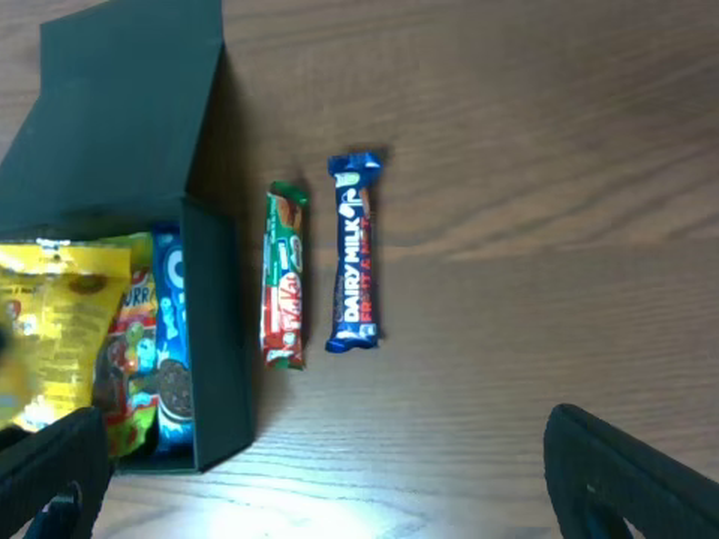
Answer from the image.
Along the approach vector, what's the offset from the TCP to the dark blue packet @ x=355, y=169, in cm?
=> 28.2
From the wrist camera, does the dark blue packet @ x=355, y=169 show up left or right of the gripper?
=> right
